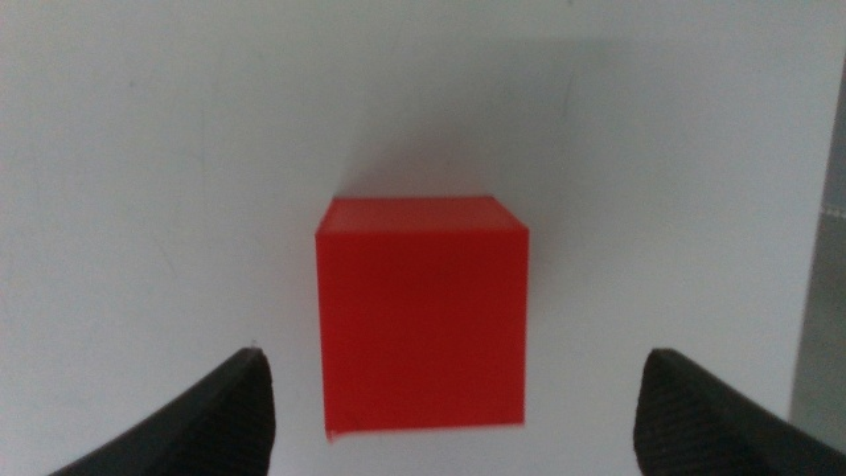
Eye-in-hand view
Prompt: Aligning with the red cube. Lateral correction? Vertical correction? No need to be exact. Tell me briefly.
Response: Translate 1 centimeter left and 1 centimeter up.

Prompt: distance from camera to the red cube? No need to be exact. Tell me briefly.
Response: I'd say 14 centimeters.

